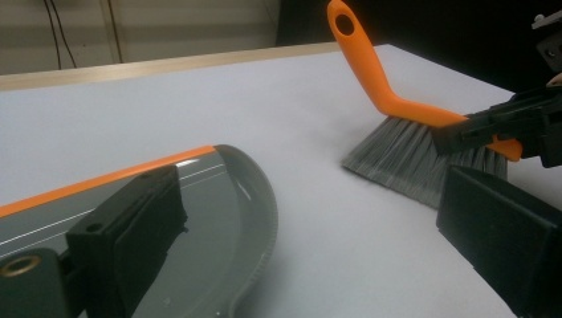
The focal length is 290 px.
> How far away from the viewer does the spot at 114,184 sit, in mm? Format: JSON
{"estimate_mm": 205}
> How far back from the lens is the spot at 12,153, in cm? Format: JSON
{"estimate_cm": 22.2}
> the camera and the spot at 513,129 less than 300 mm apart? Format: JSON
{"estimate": true}
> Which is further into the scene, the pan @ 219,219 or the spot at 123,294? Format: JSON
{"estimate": "pan @ 219,219"}
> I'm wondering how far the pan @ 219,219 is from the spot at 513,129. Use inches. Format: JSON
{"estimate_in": 8.7}
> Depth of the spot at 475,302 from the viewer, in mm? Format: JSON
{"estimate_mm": 179}
